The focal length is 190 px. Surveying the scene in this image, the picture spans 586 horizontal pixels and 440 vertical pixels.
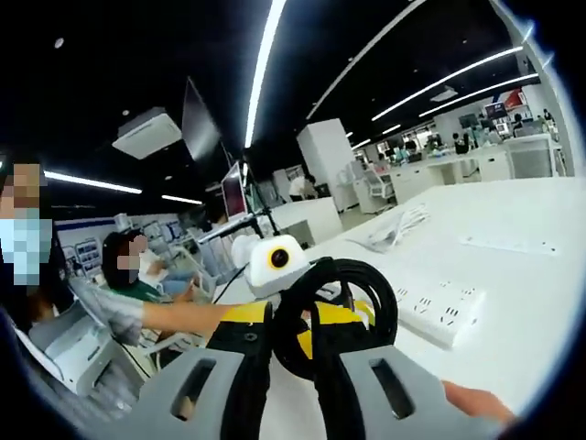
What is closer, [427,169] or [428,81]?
[427,169]

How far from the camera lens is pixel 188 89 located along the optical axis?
626 mm

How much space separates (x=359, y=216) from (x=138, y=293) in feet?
12.060

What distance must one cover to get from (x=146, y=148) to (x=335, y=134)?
4.323 meters

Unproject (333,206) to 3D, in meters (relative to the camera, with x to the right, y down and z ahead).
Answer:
(0.525, -0.161, 2.344)

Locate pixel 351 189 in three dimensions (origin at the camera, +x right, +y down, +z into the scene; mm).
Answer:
(1442, -732, 4461)

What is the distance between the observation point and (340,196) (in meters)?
4.558

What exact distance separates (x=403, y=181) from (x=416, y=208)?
2473 millimetres

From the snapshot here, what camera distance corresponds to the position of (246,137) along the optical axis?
427.2cm

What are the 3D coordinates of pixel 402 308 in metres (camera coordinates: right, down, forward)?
(0.163, 0.130, 0.227)

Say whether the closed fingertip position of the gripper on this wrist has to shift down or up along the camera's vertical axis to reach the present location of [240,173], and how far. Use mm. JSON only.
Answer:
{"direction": "up", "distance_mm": 263}

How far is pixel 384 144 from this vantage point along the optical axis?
15.319 ft

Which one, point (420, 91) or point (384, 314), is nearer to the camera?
point (384, 314)

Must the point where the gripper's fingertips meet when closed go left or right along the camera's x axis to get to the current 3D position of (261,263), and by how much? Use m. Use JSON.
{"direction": "left", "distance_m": 0.047}

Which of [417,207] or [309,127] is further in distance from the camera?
[309,127]

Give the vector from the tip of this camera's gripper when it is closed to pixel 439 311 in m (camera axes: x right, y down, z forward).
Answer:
(0.179, 0.062, 0.044)

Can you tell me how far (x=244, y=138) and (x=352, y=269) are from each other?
478.7 cm

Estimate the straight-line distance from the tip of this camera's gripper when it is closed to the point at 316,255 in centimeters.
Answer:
49.7

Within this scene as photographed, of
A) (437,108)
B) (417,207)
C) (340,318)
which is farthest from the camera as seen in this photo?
(437,108)

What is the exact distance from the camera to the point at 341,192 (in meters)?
4.544

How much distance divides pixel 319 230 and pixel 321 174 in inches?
110.49

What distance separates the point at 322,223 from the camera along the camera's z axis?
90.05 inches

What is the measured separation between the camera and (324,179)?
185.44 inches

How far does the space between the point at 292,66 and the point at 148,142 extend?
8.670ft

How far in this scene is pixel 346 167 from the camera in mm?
4128

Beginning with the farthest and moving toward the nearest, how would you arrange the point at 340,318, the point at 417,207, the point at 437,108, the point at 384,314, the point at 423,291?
the point at 437,108 > the point at 417,207 > the point at 423,291 > the point at 384,314 > the point at 340,318

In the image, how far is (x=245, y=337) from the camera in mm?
69
